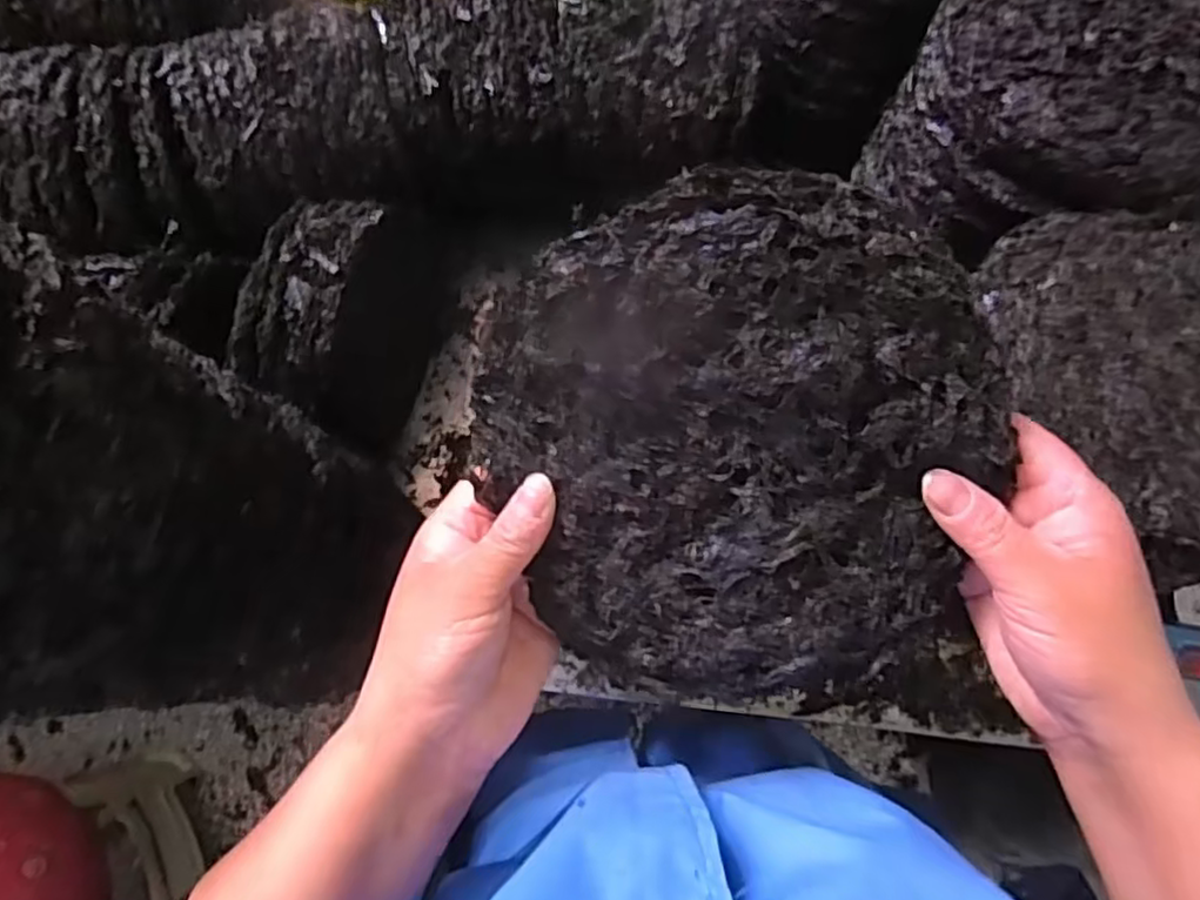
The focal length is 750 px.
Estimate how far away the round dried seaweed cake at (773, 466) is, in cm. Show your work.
Opposite edges: (468, 446), (1014, 446)
Actual size ≈ 20.3 cm
Apparent size = 1014 - 468 = 546 px
Depth = focal length * actual size / apparent size = 750 * 20.3 / 546 = 27.9 cm
